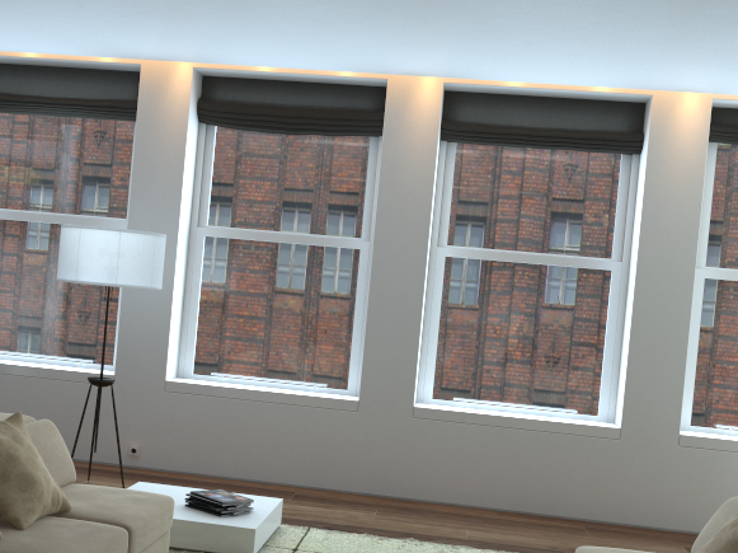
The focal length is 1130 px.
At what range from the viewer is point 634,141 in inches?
324

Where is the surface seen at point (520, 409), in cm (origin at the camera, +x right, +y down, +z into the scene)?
(111, 98, 837)

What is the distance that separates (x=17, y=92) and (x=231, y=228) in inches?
79.1

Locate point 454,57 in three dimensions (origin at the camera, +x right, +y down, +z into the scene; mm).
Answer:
(535, -1386, 7255)

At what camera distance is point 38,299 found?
8705 millimetres

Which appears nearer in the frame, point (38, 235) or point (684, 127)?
point (684, 127)

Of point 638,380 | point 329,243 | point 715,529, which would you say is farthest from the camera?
point 329,243

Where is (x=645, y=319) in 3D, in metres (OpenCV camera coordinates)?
(1.92, 0.30, 7.99)

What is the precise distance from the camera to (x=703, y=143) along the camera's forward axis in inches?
314

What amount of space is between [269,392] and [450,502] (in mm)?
1520

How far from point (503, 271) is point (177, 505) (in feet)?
10.8

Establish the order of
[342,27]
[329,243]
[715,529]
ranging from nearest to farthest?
[715,529]
[342,27]
[329,243]

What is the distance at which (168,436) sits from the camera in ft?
27.1

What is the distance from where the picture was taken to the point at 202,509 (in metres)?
6.13

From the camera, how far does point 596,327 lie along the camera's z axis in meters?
8.35

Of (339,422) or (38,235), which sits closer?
(339,422)

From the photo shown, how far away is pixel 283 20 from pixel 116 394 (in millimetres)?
3236

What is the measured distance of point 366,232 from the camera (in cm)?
852

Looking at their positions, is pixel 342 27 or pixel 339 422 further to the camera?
pixel 339 422

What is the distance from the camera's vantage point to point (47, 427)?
5.45 meters

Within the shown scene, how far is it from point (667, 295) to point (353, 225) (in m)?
2.31

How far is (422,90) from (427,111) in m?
0.15

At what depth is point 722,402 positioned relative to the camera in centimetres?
826
